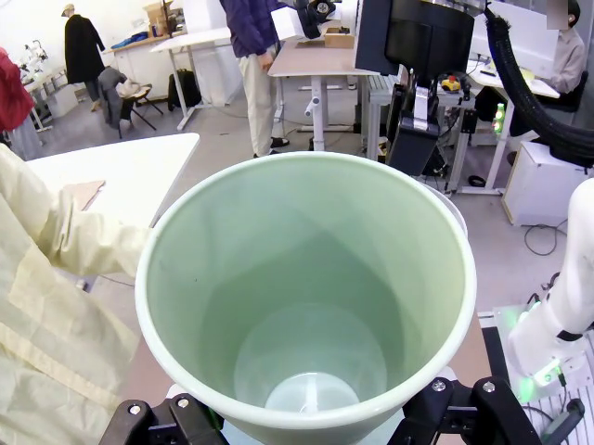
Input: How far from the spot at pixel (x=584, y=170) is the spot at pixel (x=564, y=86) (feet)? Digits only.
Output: 2.0
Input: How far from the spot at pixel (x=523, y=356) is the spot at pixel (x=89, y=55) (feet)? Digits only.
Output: 16.9
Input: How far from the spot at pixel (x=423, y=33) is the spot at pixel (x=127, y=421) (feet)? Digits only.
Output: 0.9
